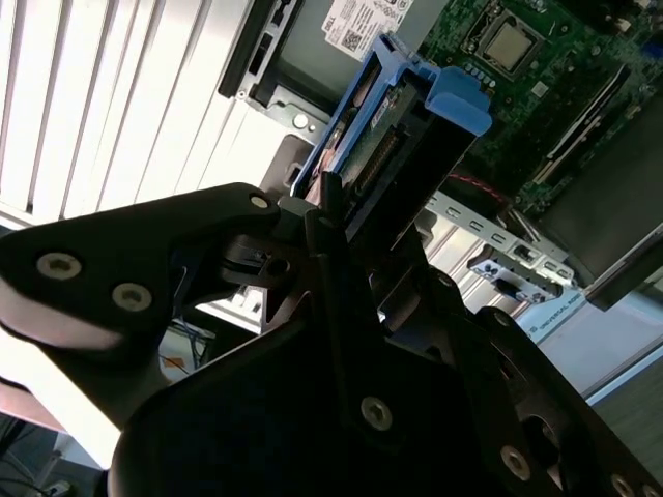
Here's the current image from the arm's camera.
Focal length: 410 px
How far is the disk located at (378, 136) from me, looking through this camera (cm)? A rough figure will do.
14 cm
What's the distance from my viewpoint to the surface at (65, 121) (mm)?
456 mm
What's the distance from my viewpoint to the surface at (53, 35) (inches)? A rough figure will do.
16 in
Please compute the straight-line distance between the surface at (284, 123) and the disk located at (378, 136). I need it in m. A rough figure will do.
0.15 m
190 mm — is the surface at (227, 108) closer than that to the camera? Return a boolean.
false
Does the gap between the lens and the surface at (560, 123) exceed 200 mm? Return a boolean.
true
